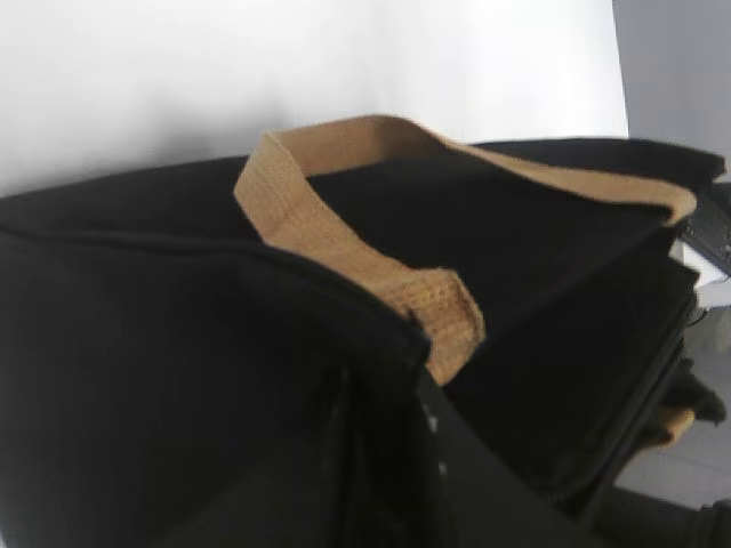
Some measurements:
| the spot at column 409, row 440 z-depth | 9.6 cm |
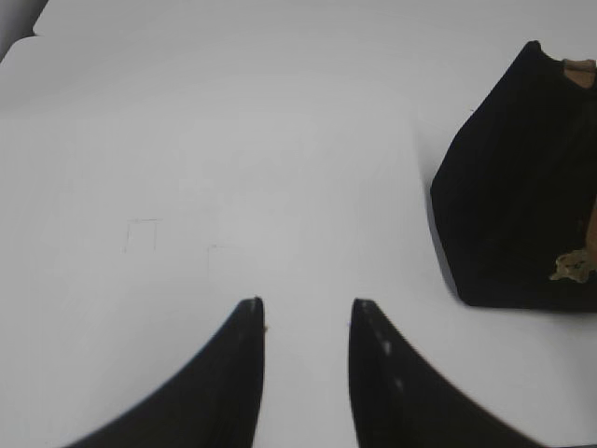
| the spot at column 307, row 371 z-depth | 27.0 cm |
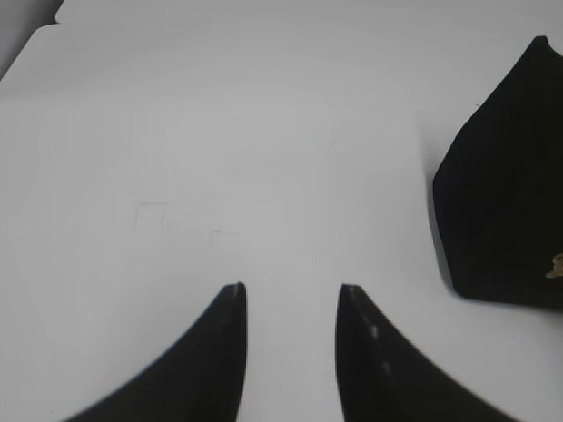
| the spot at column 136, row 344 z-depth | 27.3 cm |
